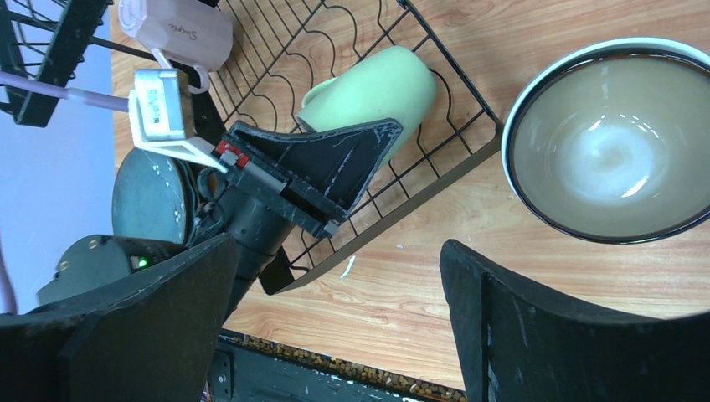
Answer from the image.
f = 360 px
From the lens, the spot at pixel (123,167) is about 58.1 centimeters away.
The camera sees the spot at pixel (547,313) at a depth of 6.8 centimeters.
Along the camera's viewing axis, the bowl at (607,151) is 24.3 centimeters out.
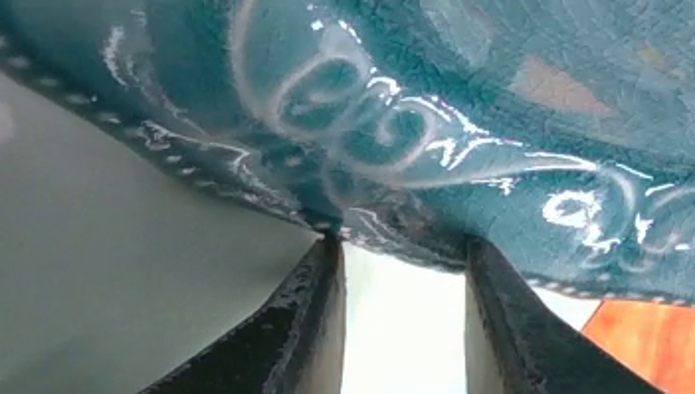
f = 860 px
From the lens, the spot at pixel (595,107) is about 11.7 centimeters away.
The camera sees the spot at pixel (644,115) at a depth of 11.8 centimeters.
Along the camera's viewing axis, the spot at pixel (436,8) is 10.6 centimeters out.
